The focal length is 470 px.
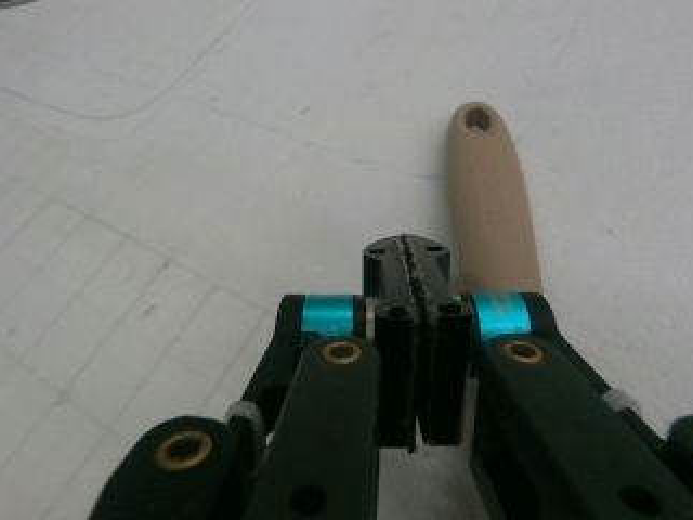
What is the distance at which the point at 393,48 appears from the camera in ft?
0.604

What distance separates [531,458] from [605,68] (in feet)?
0.516

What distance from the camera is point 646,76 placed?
0.524ft

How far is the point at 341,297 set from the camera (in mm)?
85

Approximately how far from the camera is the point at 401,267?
91mm

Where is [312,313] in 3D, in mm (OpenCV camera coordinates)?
(-6, 9, 83)

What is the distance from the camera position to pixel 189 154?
0.562ft

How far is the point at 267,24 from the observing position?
0.203 meters

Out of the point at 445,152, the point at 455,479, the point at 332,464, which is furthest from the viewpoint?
the point at 445,152

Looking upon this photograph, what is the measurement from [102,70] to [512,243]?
0.186m

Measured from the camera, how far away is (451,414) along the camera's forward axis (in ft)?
0.255

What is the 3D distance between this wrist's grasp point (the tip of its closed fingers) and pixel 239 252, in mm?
57

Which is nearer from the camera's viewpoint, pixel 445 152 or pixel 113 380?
pixel 113 380

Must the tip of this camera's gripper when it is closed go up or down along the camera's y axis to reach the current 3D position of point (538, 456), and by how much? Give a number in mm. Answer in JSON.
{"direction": "down", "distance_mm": 17}

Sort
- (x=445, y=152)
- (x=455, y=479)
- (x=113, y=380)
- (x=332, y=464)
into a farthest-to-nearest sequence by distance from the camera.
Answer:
(x=445, y=152) → (x=113, y=380) → (x=455, y=479) → (x=332, y=464)

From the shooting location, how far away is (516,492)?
0.065 metres

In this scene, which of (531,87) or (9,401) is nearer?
(9,401)

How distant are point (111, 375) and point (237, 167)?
7.8 cm

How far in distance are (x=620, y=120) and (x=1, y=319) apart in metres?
0.208

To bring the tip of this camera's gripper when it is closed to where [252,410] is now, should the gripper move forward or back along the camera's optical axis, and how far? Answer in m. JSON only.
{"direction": "back", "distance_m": 0.043}

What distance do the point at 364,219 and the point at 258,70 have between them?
87mm

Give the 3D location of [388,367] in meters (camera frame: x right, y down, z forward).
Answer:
(0.007, 0.017, 0.077)

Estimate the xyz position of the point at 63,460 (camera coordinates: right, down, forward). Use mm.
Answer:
(-74, 53, 124)

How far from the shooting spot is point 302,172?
0.160m

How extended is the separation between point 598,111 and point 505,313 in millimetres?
111

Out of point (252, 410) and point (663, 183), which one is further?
point (663, 183)

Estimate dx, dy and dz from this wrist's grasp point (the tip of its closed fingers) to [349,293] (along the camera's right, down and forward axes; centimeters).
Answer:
(-0.9, 0.3, 2.3)
